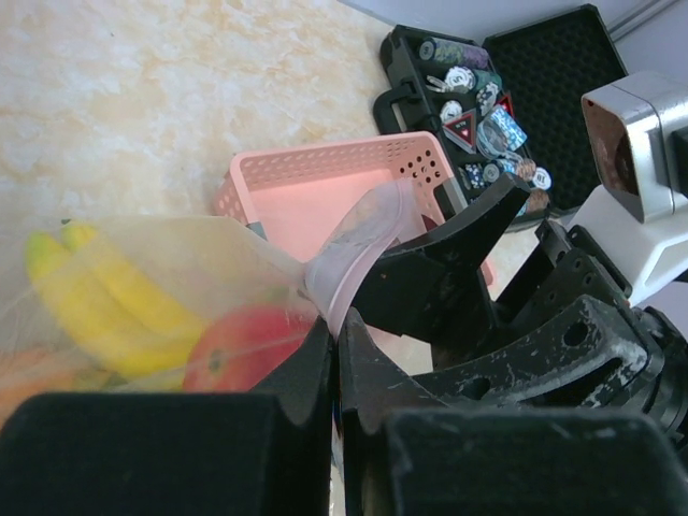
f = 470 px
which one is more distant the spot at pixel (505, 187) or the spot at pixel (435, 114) the spot at pixel (435, 114)
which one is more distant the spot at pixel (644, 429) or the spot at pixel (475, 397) the spot at pixel (475, 397)
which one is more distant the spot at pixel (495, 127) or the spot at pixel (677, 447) the spot at pixel (495, 127)
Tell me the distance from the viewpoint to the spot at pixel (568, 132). 0.769 meters
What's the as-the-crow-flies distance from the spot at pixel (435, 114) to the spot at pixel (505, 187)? 0.471 meters
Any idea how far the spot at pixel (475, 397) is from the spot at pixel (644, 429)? 0.120 meters
